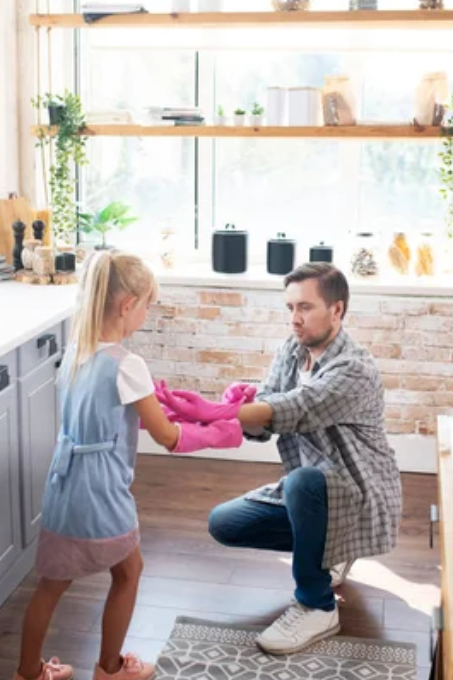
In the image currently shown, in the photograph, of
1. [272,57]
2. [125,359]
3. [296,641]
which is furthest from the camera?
[272,57]

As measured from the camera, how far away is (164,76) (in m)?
4.48

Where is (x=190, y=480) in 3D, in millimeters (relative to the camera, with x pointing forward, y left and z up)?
(4053, 148, -583)

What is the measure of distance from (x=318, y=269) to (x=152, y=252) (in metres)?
1.95

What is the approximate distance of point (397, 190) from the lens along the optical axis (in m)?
4.39

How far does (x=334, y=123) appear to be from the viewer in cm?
411

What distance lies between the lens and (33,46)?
424 centimetres

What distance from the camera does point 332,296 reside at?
2751 mm

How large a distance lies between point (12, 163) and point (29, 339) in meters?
1.54

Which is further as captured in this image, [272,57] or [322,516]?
[272,57]

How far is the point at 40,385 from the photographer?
315 cm

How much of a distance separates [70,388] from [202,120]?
2.17m

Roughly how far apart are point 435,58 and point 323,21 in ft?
1.91

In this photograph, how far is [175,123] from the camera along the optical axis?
4.21m

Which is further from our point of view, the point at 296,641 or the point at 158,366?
the point at 158,366

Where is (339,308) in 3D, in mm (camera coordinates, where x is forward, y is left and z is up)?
(2787, -324, 91)

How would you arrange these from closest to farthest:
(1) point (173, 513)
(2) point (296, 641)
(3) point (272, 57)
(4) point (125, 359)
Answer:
(4) point (125, 359) < (2) point (296, 641) < (1) point (173, 513) < (3) point (272, 57)

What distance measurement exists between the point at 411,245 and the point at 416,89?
67 cm

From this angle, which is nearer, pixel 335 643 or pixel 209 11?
pixel 335 643

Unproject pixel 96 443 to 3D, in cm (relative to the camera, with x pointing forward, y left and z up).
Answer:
(235, 31, -25)

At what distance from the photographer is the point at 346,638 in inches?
111

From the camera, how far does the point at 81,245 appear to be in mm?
4470

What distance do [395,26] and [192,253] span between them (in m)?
1.37
